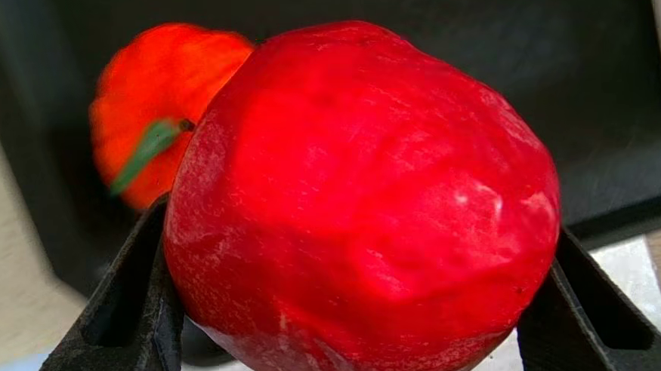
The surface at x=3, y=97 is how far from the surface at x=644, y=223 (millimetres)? 303
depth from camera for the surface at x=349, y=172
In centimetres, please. 7.0
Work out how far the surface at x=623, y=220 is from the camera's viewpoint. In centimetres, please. 21.5
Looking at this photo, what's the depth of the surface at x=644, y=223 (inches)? 8.4
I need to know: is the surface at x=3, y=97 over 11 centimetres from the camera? Yes.
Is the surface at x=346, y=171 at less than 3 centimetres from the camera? No.
